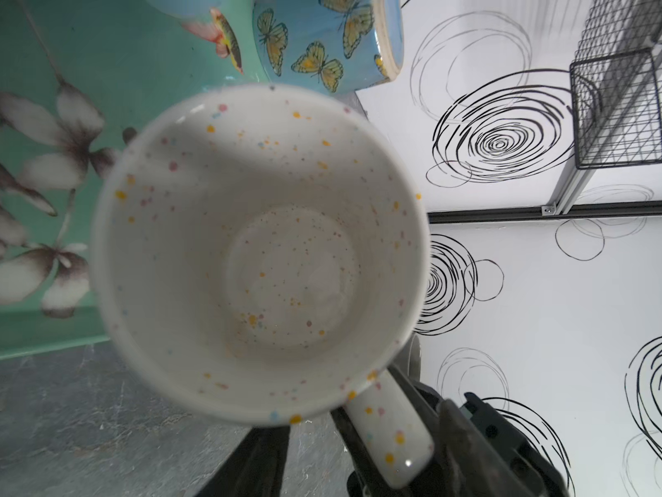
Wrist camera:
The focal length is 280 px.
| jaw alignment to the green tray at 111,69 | 131 mm to the left, then 103 mm up |
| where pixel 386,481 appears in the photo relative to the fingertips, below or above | below |
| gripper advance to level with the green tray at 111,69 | 111 mm |
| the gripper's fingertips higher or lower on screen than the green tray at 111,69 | lower |
